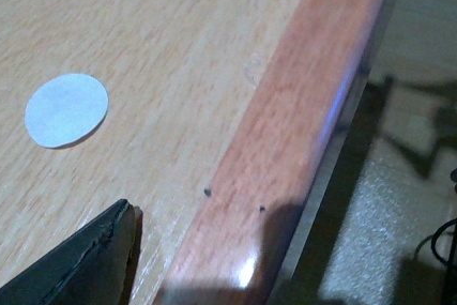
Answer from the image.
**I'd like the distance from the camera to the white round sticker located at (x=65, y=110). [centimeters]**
13 cm.

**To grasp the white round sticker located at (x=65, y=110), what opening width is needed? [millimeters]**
25 mm.

